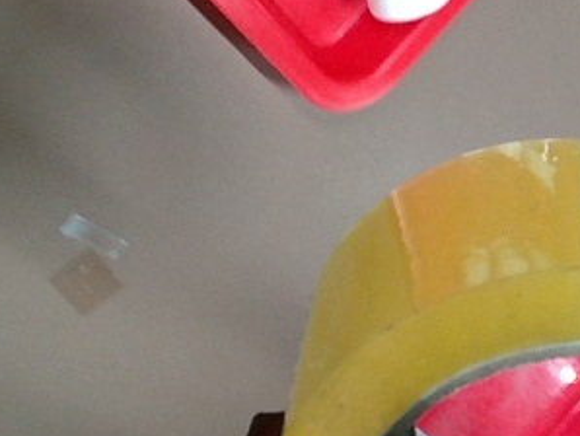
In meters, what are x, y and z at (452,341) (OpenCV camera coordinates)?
(0.026, 0.020, 0.121)

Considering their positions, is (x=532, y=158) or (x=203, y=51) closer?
(x=532, y=158)

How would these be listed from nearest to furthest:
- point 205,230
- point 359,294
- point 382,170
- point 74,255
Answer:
1. point 359,294
2. point 74,255
3. point 205,230
4. point 382,170

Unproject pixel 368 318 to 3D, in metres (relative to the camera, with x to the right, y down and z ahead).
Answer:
(0.013, 0.017, 0.128)

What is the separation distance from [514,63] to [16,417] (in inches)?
13.11

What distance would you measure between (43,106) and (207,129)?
7.5cm

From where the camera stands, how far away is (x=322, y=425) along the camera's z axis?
131 millimetres

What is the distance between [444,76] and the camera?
420 mm

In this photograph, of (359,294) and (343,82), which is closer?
(359,294)

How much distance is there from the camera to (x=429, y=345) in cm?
12.1

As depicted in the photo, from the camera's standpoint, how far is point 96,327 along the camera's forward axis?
38.9cm

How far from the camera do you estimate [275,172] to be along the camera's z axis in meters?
0.40

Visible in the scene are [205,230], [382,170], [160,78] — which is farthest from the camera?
[382,170]

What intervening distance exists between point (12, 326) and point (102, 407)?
0.07m

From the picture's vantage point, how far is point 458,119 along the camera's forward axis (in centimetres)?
44.1

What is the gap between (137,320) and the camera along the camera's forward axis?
1.307 feet

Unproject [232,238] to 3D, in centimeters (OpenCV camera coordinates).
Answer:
(-2.9, 1.0, 40.2)

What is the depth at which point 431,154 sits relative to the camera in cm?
44.4

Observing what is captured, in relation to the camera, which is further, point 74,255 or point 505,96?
point 505,96

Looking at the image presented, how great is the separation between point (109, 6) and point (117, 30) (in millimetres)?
10

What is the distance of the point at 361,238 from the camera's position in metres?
0.16

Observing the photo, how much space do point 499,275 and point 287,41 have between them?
0.755ft

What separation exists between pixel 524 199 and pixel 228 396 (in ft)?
1.16
